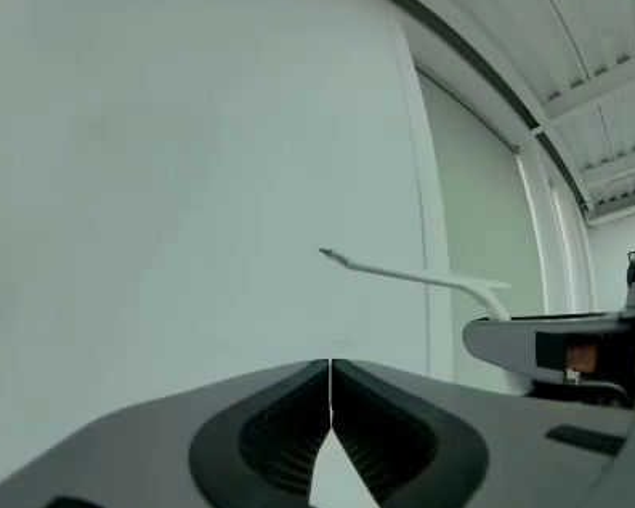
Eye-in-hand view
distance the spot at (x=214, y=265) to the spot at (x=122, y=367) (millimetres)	183
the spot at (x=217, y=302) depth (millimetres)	316
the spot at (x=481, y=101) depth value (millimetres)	1186
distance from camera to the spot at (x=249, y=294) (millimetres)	336
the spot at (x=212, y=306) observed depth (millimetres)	312
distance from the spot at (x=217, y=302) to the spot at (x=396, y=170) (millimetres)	450
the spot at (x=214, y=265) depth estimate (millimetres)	323
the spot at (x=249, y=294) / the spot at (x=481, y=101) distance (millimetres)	1754
